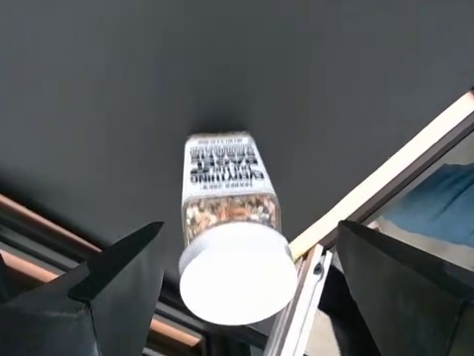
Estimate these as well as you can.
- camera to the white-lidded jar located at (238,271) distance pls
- About 12 centimeters
